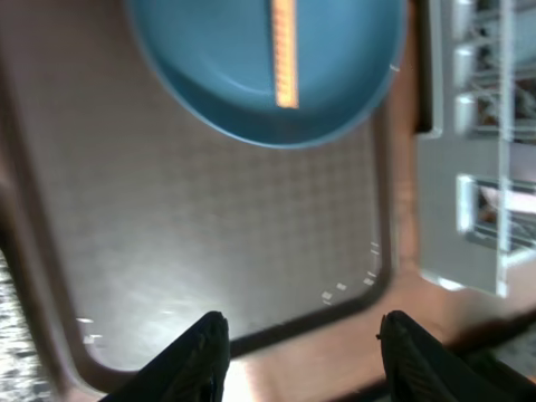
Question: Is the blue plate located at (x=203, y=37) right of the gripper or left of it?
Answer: Left.

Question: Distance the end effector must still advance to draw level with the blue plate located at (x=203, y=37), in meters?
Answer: Roughly 0.226 meters.

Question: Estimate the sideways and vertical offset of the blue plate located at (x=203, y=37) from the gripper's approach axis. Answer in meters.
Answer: 0.073 meters left, 0.064 meters up.

